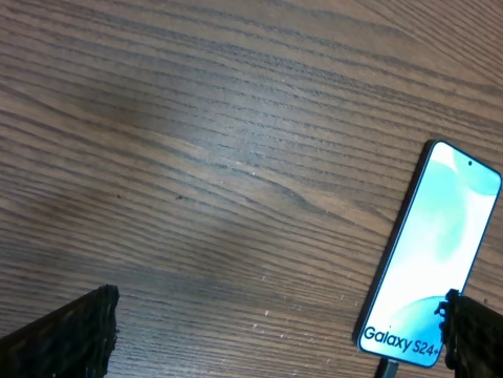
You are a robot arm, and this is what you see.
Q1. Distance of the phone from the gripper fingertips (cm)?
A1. Roughly 18.1 centimeters

